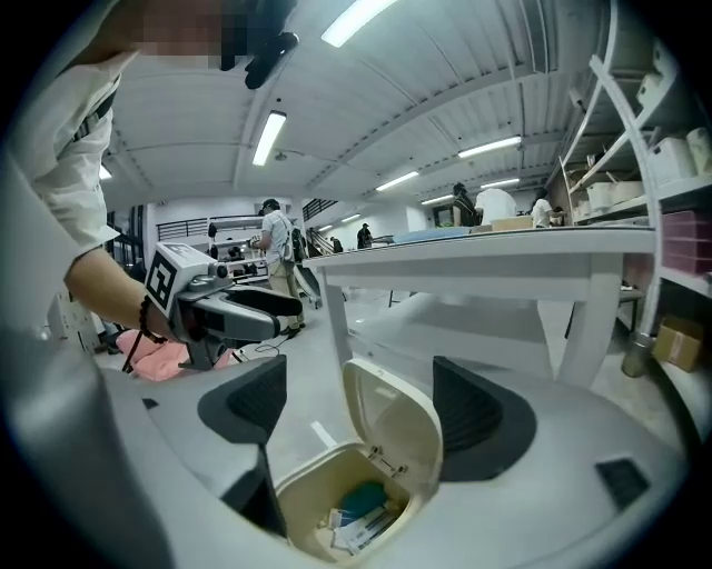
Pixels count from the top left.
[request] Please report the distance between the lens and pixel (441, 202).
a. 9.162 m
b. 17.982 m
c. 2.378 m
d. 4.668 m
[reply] d
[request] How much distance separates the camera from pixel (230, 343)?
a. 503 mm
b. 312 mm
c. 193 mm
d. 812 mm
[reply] c
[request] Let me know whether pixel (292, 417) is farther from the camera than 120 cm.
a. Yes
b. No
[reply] b
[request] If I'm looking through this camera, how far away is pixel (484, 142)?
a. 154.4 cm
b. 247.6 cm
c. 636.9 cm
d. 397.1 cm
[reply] b
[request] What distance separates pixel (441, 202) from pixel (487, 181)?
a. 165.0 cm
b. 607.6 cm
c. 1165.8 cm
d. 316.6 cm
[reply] a
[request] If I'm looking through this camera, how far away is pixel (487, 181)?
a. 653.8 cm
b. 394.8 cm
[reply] b
